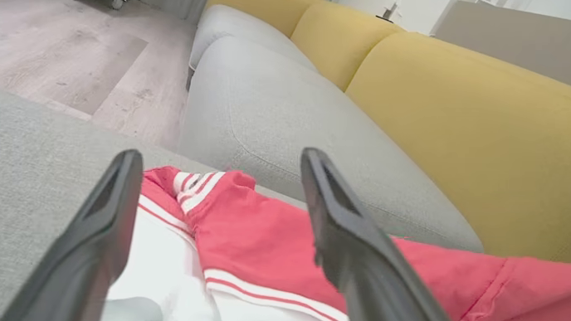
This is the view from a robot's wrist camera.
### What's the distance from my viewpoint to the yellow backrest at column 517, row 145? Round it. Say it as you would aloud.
ninety-two centimetres

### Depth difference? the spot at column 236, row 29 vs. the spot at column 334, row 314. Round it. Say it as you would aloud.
one hundred forty-nine centimetres

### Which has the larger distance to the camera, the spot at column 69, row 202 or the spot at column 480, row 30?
the spot at column 480, row 30

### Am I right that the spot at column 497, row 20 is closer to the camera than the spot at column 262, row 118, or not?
no

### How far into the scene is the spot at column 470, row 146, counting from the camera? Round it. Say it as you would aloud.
one hundred three centimetres

